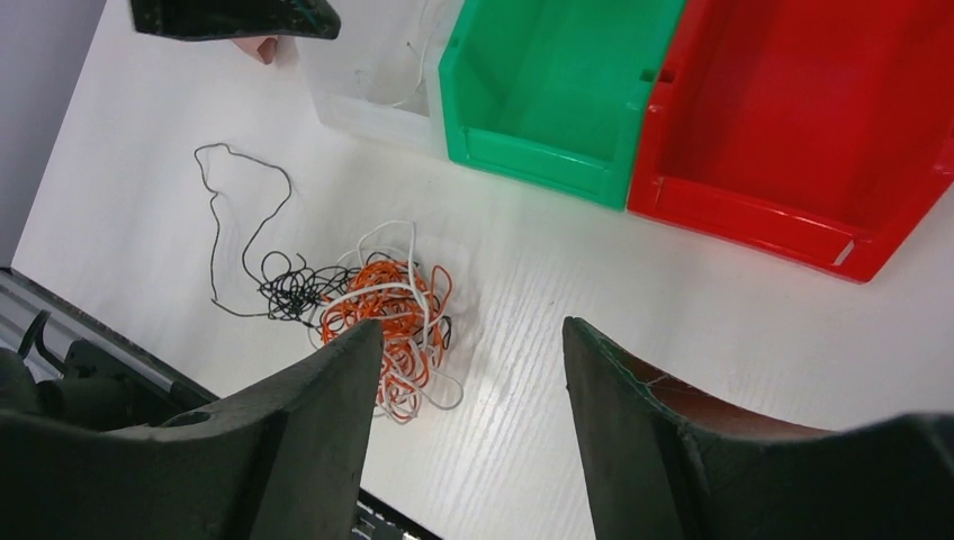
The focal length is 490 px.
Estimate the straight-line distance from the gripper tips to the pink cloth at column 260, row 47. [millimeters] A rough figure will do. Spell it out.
three hundred eighty-eight millimetres
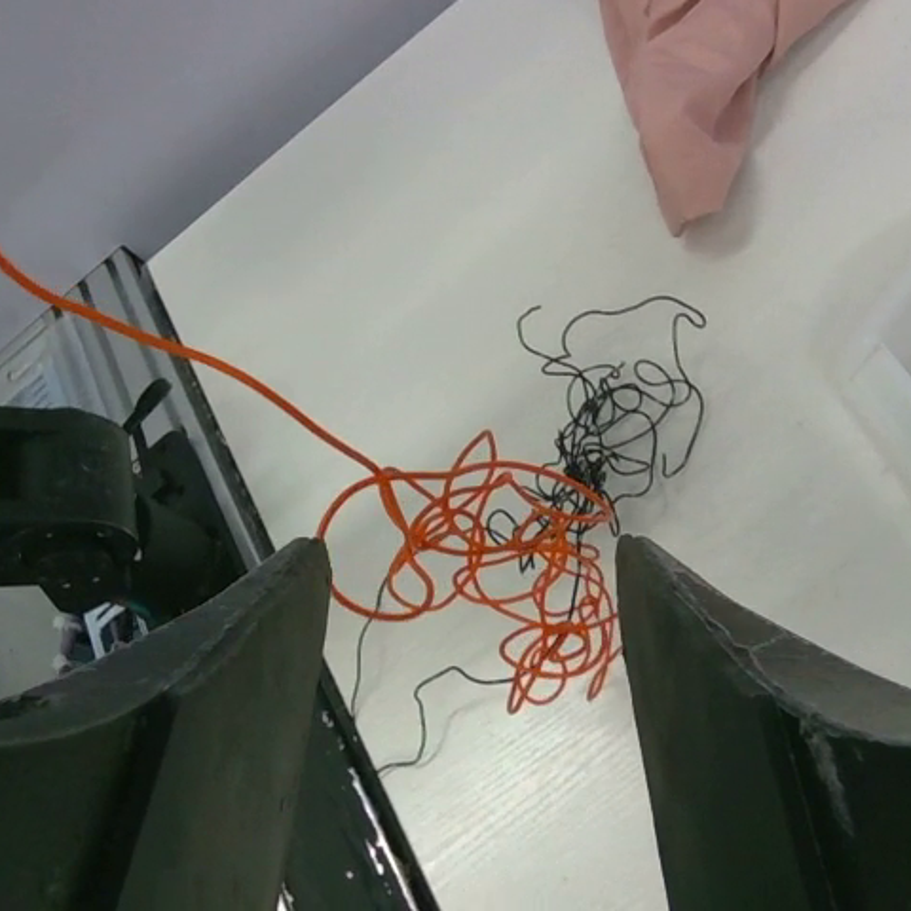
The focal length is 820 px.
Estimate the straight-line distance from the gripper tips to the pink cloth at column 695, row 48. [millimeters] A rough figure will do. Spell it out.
four hundred four millimetres
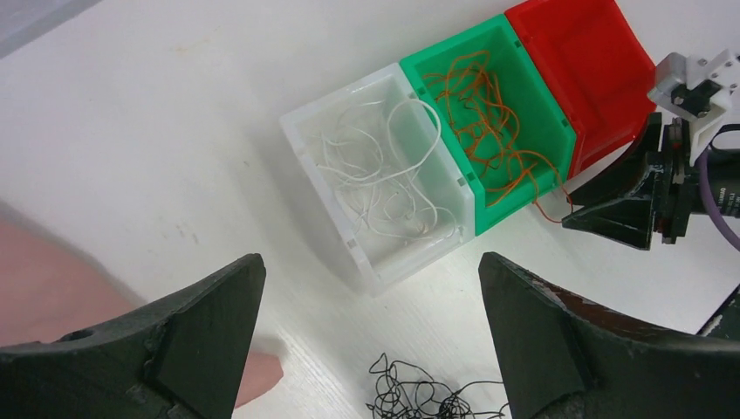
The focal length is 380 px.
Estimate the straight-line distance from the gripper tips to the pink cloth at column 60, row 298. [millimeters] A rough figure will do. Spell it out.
three hundred eighteen millimetres
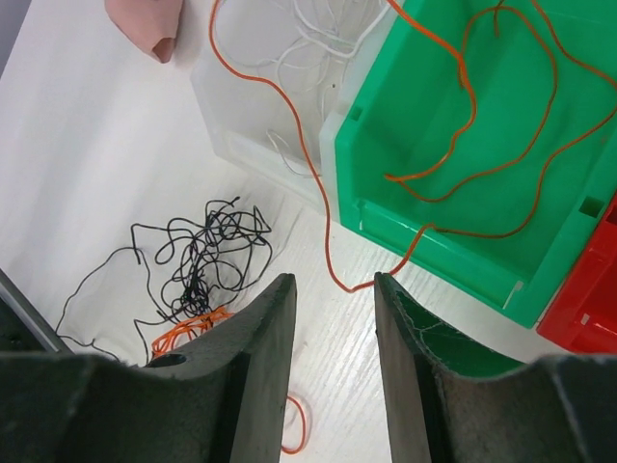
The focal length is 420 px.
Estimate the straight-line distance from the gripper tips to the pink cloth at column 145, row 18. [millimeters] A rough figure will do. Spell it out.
three hundred twenty-nine millimetres
